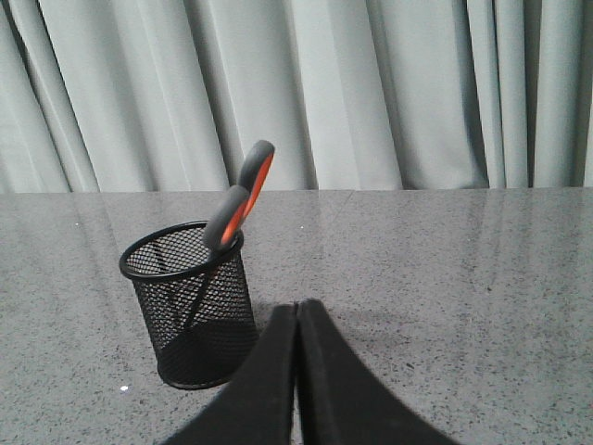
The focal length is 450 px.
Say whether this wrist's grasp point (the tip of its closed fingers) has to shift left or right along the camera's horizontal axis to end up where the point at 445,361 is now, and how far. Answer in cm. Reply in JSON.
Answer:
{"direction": "right", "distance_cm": 10.2}

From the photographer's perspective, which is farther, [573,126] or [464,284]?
[573,126]

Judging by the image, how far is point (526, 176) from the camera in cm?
60.9

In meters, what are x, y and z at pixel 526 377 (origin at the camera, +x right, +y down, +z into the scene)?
(0.148, 0.108, 0.299)

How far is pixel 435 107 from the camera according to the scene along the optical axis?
0.622 m

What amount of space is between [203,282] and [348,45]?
0.408m

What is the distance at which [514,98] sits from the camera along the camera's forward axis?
1.870 feet

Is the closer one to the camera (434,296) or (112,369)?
(112,369)

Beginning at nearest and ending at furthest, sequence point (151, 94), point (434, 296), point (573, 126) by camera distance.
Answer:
point (434, 296) → point (573, 126) → point (151, 94)

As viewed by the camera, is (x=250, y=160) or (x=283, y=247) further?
(x=283, y=247)

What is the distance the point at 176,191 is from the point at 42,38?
12.84 inches

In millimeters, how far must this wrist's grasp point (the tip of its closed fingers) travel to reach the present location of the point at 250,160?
170

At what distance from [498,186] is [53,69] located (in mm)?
728

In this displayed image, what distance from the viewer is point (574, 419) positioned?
0.265m

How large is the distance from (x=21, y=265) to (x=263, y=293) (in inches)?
13.63

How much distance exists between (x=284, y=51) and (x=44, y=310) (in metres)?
0.450

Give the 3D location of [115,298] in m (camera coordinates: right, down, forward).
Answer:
(-0.191, 0.088, 0.471)

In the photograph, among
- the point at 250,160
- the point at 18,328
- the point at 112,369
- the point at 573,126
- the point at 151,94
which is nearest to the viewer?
the point at 250,160

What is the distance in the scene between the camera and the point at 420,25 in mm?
589

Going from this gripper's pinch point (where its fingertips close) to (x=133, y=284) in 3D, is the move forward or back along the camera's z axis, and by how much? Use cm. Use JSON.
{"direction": "forward", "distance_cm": 19.0}

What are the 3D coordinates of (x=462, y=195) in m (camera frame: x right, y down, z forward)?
(0.212, -0.023, 0.594)

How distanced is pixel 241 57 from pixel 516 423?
554 millimetres

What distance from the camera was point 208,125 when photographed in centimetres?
72.4

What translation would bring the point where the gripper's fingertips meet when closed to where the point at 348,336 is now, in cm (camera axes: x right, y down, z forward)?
(3.8, 6.7, 24.5)

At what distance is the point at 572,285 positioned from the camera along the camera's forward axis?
385 millimetres

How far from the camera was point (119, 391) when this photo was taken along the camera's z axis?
0.340 m

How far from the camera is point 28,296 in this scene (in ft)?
1.645
